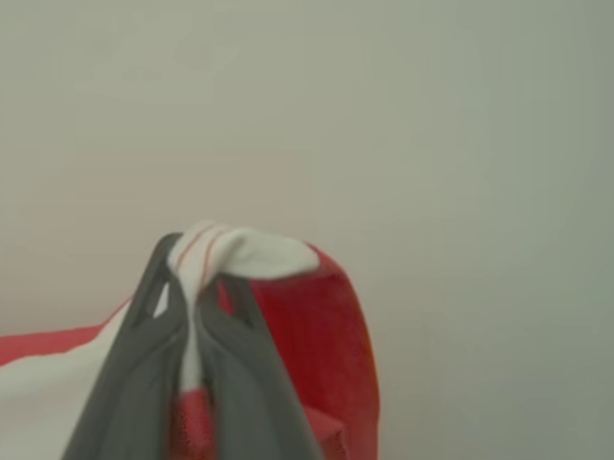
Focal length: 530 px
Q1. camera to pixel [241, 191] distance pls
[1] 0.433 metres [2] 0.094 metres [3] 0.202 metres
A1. [3]

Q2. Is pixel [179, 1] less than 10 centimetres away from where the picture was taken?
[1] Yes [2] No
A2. [2]

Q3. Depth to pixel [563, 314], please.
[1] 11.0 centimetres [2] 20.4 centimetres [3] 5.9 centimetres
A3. [2]

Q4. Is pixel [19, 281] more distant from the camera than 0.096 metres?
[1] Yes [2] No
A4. [1]

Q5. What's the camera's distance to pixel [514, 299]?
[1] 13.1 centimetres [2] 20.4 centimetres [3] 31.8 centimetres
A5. [2]

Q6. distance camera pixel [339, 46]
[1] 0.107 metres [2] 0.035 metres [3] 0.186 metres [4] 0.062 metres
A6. [3]

